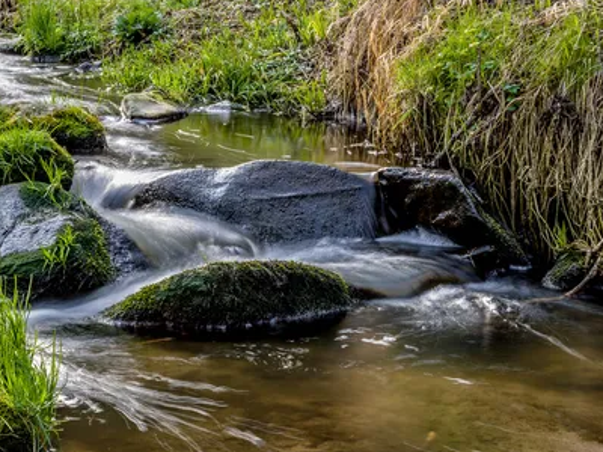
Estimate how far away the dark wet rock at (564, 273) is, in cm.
697.3
